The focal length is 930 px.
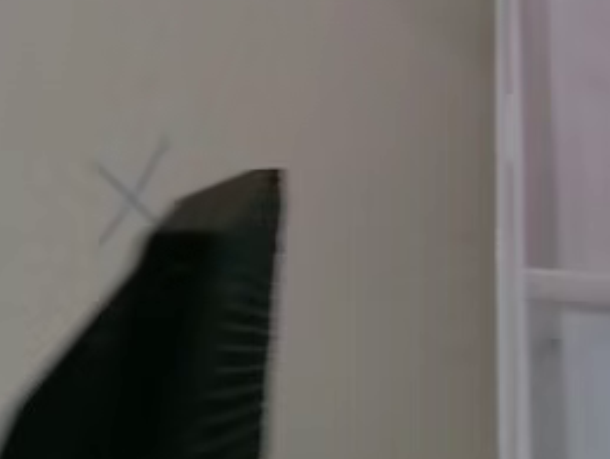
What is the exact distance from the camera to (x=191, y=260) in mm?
78

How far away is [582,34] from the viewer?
25.2 centimetres

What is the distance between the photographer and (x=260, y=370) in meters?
0.084

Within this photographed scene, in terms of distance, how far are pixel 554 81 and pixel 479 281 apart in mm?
63

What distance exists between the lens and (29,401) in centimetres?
7.4

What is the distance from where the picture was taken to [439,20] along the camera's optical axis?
260mm

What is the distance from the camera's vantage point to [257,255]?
0.085 metres

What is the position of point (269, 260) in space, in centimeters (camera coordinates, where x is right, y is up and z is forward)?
(-0.3, -0.3, 9.0)

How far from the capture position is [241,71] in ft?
0.843

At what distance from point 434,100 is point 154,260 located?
18.0 centimetres

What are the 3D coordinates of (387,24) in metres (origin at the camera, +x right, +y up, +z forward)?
(0.024, 0.059, 0.260)

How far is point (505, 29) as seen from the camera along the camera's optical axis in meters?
0.254

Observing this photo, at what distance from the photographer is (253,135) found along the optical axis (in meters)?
0.249

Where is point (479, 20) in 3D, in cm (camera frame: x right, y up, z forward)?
(5.0, 6.0, 25.9)
